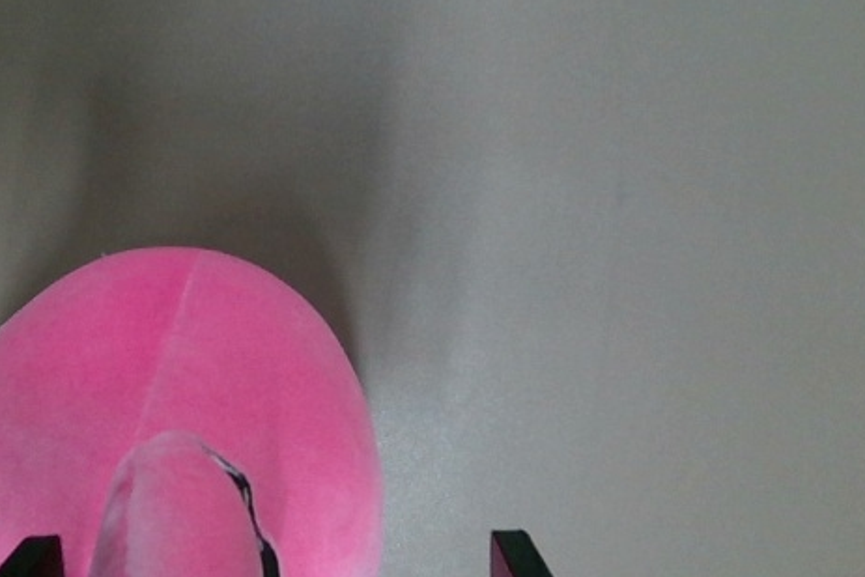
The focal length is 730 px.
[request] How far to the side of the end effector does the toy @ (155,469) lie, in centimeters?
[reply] Around 1.9 cm left.
